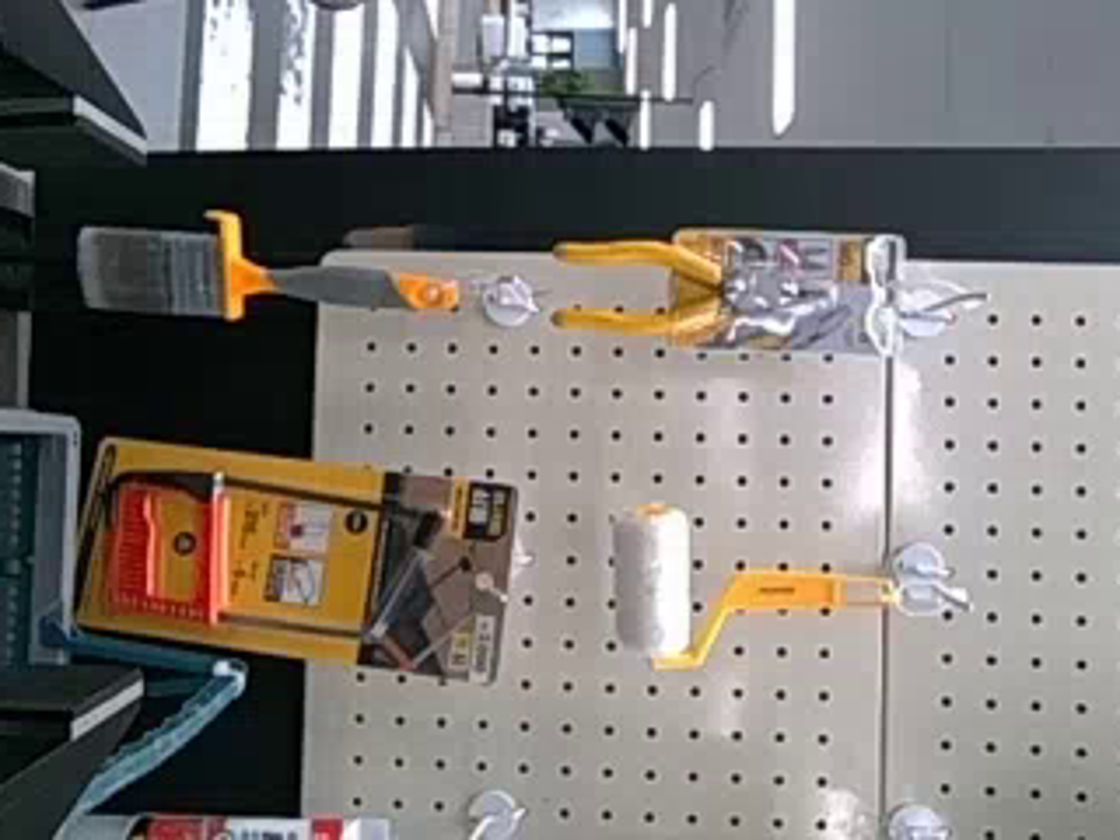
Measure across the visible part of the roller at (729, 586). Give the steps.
True span: about 16.0 cm
Edges: (617, 586), (894, 586)
Apparent span = 894 - 617 = 277 px
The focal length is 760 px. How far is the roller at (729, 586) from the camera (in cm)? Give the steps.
Distance from the camera = focal length * true span / apparent span = 760 * 16.0 / 277 = 43.9 cm
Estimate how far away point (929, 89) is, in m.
3.647
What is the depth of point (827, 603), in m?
0.434
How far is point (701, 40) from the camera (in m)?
5.089
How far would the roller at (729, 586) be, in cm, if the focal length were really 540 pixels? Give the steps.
Distance from the camera = focal length * true span / apparent span = 540 * 16.0 / 277 = 31.2 cm
